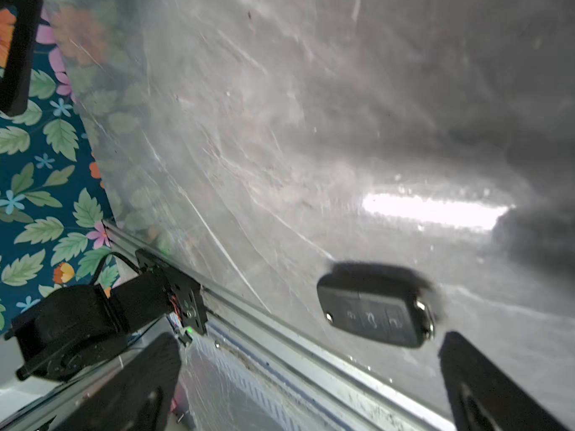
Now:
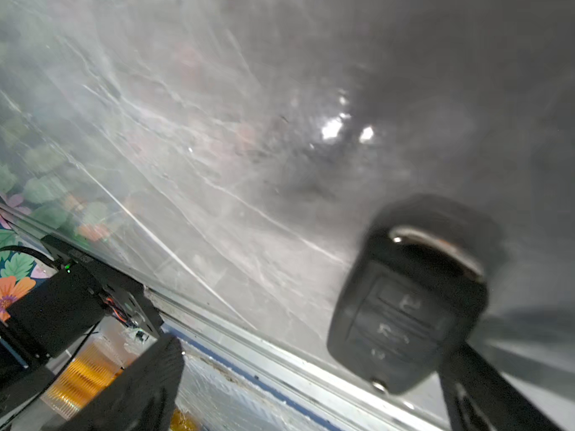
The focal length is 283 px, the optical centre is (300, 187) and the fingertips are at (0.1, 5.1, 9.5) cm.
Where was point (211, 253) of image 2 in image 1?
[251, 250]
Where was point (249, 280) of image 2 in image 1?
[270, 268]
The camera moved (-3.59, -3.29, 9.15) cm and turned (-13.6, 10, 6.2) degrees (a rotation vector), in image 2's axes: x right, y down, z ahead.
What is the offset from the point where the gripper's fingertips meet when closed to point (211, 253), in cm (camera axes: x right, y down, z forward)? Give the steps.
Same point in image 1: (251, 250)
Lens distortion: small
Corrected for the turn = (251, 250) rotated by (13.6, -10, -6.2) degrees = (204, 191)
Parallax in y = 191 − 253 = -62 px
Pixels from centre = 191 − 187 = 4 px
Depth = (focal length × move down − pixels from centre × move ahead) / parallax = (283 × (-3.29) − 4 × 9.15) / (-62) = (-931.07 − 36.6) / (-62) = -967.67 / (-62) = 15.6 cm
Right of the camera ≈ -4.9 cm
Down from the camera ≈ 3.4 cm
Offset = (right, down, depth) − fingertips = (-4.9, 3.4, 15.6) − (0.1, 5.1, 9.5) = (-5.0, -1.7, 6.1) cm
If I closed now, would that point be between the fingertips? no
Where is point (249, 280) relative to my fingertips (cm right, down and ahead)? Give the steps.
Same point in image 1: (270, 268)
Lens distortion: small
Corrected for the turn = (270, 268) rotated by (13.6, -10, -6.2) degrees = (226, 205)
Parallax in y = 205 − 280 = -75 px
Pixels from centre = 205 − 187 = 18 px
Depth = (focal length × move down − pixels from centre × move ahead) / parallax = (283 × (-3.29) − 18 × 9.15) / (-75) = (-931.07 − 164.7) / (-75) = -1095.77 / (-75) = 14.6 cm
Right of the camera ≈ -2.6 cm
Down from the camera ≈ 4.5 cm
Offset = (right, down, depth) − fingertips = (-2.6, 4.5, 14.6) − (0.1, 5.1, 9.5) = (-2.7, -0.6, 5.1) cm
If I closed now, would that point be between the fingertips? no
